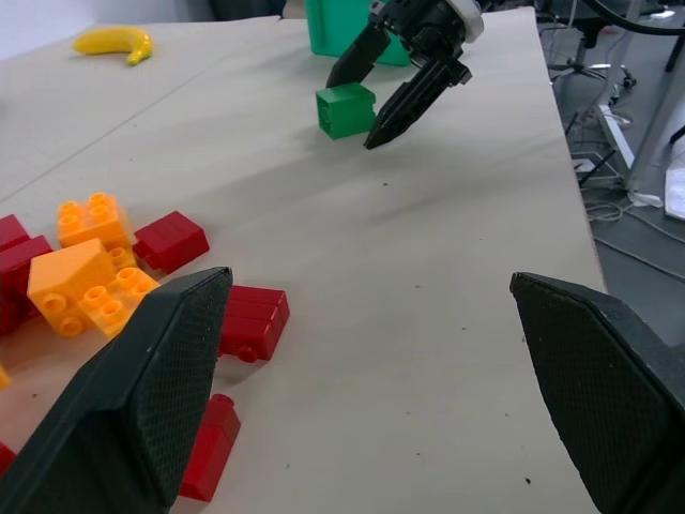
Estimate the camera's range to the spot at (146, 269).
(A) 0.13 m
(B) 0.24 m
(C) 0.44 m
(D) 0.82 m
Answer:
(B)
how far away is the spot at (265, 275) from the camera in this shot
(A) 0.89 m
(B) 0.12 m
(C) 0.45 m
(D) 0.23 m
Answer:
(D)
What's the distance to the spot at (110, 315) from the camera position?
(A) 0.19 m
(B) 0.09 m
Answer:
(A)
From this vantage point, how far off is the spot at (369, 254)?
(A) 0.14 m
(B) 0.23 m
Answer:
(B)
